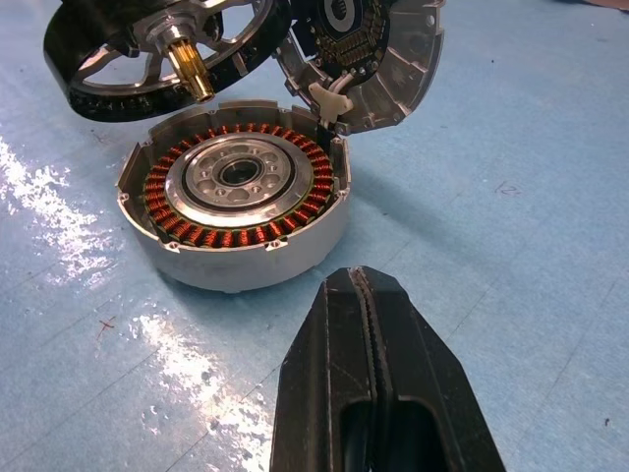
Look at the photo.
Estimate how far from the lens the motor housing near (x=235, y=210) is. A rough figure will do.
=> Approximately 15cm
which is deeper pixel (x=58, y=268) or pixel (x=83, y=87)
=> Pixel (x=58, y=268)
Tell me the distance from the viewpoint to pixel (x=129, y=208). A rough figure will do.
=> Approximately 15cm
depth of pixel (x=88, y=311)
A rough figure will do.
=> Approximately 16cm
What's the depth of pixel (x=390, y=286) in this frame? A rough figure will do.
=> Approximately 8cm
Where along the depth axis is pixel (x=187, y=135), counting from the camera? A rough figure will do.
=> Approximately 19cm
So how far is the motor housing near (x=235, y=210) from pixel (x=130, y=314)? A rough figure will do.
=> Approximately 6cm
